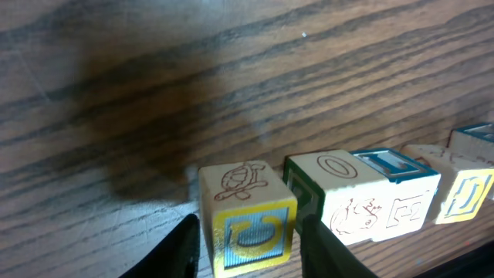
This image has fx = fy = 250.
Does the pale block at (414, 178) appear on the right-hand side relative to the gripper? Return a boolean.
true
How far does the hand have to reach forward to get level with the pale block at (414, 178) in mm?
about 14 millimeters
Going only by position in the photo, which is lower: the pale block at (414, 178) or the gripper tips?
the gripper tips
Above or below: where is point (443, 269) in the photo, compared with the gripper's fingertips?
below
